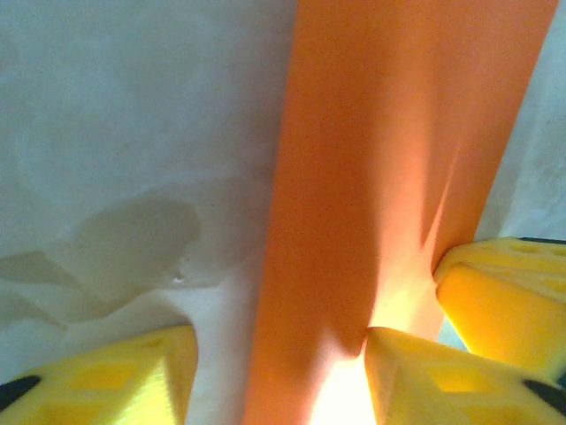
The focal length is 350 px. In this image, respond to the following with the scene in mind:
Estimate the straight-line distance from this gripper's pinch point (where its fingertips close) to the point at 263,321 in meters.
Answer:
0.009

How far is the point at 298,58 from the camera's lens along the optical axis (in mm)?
73

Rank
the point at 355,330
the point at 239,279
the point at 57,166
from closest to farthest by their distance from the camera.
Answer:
1. the point at 57,166
2. the point at 239,279
3. the point at 355,330

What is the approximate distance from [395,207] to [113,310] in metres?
0.078

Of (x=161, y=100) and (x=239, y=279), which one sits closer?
(x=161, y=100)

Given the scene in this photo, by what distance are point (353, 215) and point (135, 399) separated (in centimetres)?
6.4

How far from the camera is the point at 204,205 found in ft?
0.257

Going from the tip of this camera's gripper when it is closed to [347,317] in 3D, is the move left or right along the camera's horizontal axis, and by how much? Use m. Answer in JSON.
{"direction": "right", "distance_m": 0.021}

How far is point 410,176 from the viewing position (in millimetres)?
97

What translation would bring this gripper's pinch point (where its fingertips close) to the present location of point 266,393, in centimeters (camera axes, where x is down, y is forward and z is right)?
(2.4, 1.9, -0.4)

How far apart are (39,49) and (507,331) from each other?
0.402ft

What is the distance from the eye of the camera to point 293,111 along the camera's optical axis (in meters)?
0.077

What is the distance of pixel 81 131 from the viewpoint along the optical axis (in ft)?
0.203

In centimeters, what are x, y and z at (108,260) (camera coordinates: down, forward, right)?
(1.0, 7.4, -3.6)

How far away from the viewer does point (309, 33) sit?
71 millimetres

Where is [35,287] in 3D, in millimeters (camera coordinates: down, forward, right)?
(15, 70, -49)

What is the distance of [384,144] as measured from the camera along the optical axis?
0.288 feet

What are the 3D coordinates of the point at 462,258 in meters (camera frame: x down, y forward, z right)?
(0.015, 0.117, 0.063)

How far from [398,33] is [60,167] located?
7.5 cm

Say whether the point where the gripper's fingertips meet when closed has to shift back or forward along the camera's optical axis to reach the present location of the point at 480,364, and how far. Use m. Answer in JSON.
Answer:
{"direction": "back", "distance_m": 0.025}

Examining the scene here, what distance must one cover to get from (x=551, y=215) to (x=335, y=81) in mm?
133

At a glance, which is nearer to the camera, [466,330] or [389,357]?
[389,357]

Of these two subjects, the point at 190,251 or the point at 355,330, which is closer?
the point at 190,251

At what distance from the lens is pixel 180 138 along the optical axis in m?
0.070

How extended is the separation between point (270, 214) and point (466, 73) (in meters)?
0.065

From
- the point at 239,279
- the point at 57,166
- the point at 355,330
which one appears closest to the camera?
the point at 57,166

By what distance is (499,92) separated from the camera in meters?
0.103
